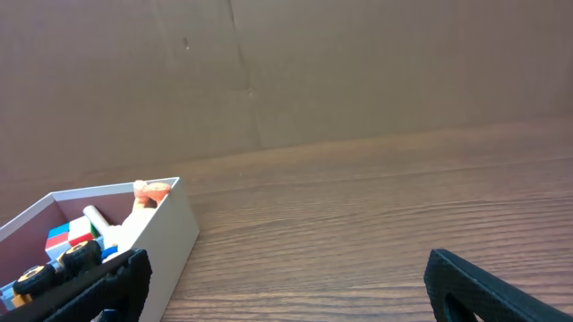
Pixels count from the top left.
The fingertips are 185 millimetres off the table.
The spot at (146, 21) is 291 millimetres above the table.
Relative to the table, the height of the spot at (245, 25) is 254 millimetres.
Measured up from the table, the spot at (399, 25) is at 211 millimetres.
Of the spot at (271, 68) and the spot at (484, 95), the spot at (271, 68) is higher.
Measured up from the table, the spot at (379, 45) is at 182 millimetres.
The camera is 258 millimetres above the table.
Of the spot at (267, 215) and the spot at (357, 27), the spot at (267, 215) is lower.
